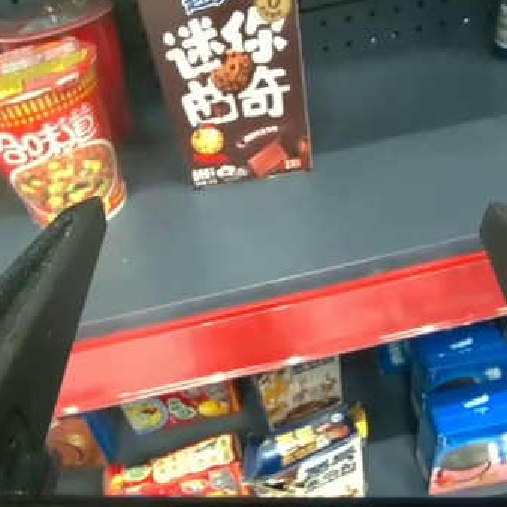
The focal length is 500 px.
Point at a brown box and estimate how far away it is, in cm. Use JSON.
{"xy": [219, 12], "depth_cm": 27.7}
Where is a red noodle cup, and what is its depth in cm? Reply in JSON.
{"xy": [23, 100], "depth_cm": 26.5}
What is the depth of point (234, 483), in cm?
52.9
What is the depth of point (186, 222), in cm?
32.7
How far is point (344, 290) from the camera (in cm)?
27.2
